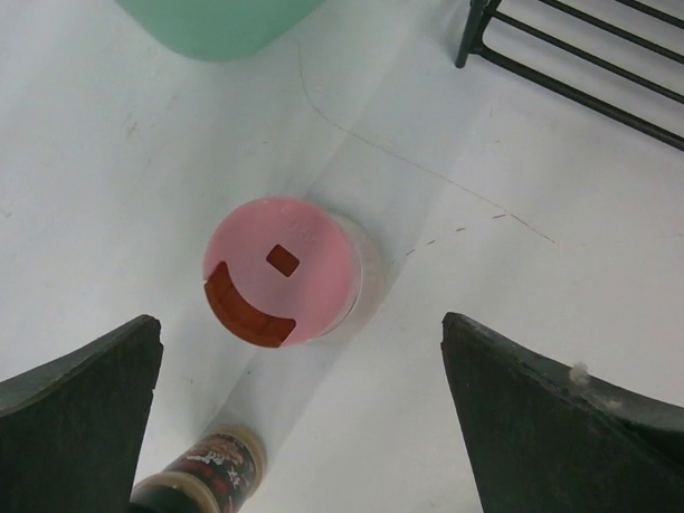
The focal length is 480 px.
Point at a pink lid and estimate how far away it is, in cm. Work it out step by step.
Location: (279, 263)
Edges: (203, 272), (358, 272)
Size in the image = 358 - 203 = 155 px
Physical size: about 4.8 cm
Distance = focal length * physical size / size in the image = 480 * 4.8 / 155 = 14.9 cm
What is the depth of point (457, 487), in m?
0.232
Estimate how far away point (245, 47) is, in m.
0.257
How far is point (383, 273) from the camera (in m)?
0.244
